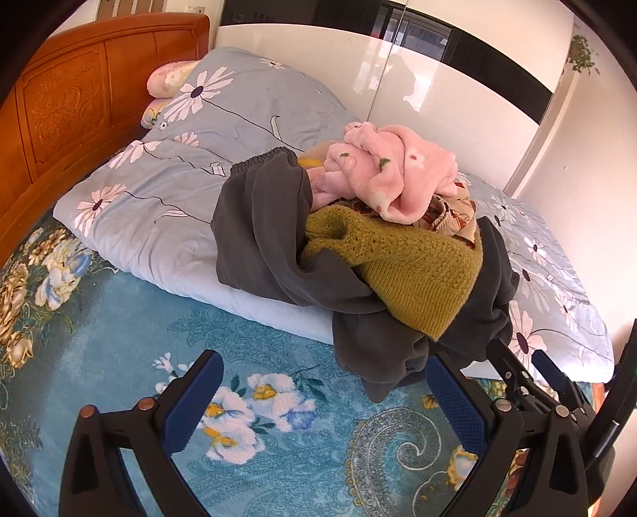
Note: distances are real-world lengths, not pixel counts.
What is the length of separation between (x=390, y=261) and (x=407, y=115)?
1.321 meters

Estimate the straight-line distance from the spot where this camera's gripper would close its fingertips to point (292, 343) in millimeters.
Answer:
229

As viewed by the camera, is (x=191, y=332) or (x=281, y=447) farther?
(x=191, y=332)

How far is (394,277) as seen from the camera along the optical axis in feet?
0.880

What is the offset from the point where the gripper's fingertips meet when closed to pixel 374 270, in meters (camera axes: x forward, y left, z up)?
(0.135, -0.057, 0.045)

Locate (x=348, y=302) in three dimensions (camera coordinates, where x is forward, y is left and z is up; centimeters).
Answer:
(27.3, -3.0, -2.6)

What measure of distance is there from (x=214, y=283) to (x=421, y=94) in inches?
55.77

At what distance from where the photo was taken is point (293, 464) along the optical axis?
9.45 inches

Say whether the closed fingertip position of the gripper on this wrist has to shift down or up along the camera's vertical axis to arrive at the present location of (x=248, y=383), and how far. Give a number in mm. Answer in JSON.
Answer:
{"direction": "down", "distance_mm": 105}

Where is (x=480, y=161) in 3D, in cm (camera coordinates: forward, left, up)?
(115.8, -99.1, 73.6)

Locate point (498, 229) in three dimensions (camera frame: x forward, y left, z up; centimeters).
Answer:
(68.2, -62.0, 17.5)

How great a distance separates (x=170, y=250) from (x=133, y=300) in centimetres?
11.1

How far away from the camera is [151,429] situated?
0.050 meters

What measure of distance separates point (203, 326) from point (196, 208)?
23.7cm

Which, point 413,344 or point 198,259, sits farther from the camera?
point 198,259

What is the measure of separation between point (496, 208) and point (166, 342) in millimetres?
1136

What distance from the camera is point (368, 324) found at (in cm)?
29.0

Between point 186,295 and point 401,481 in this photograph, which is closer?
point 401,481

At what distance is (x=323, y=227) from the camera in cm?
26.8

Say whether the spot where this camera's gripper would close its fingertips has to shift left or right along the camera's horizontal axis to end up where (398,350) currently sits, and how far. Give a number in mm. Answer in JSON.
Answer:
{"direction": "right", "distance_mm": 88}

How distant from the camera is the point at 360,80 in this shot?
1.007 meters

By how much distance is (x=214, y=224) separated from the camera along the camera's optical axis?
0.312 metres

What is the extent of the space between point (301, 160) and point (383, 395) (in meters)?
0.435

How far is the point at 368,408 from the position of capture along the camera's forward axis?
30.3 cm

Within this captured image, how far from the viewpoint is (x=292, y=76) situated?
26.17 inches
